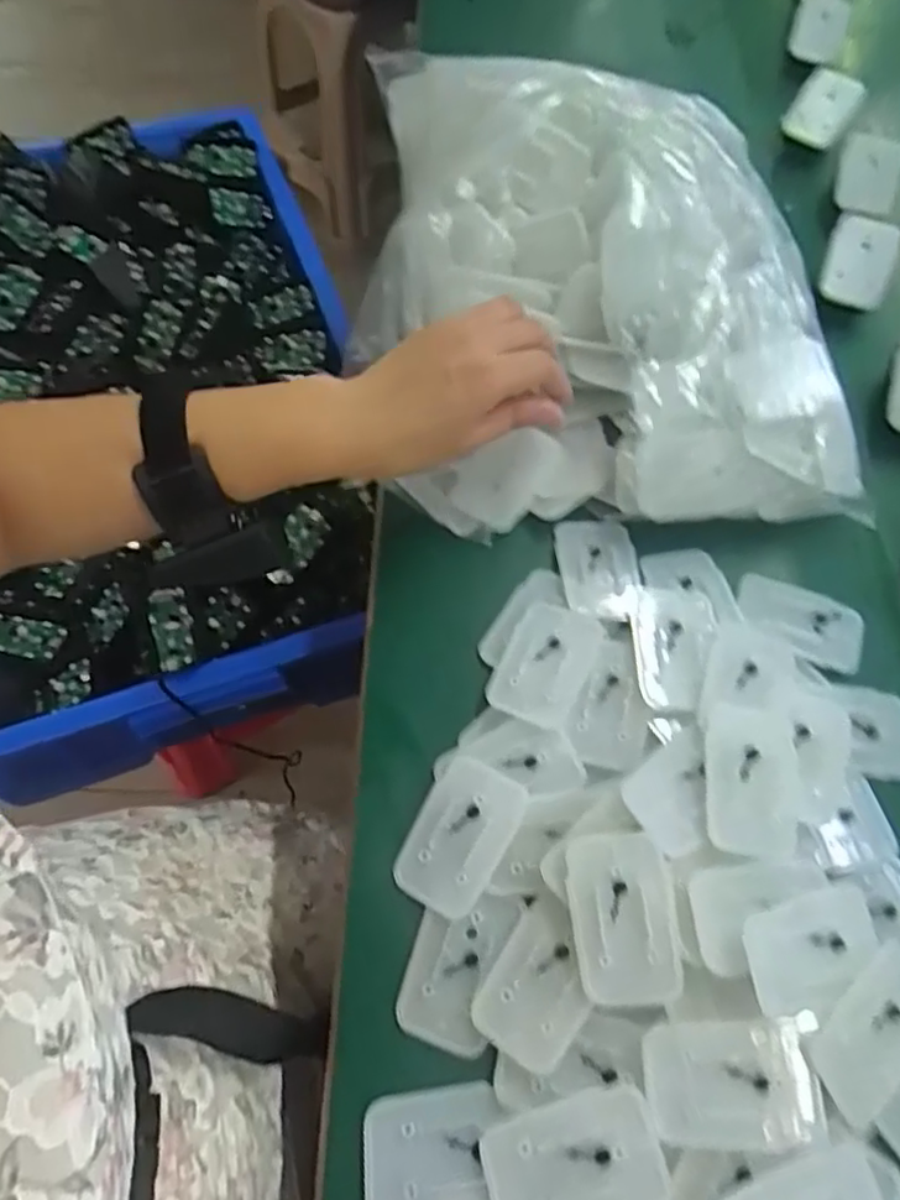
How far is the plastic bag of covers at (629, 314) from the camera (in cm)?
45.0
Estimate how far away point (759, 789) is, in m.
0.356
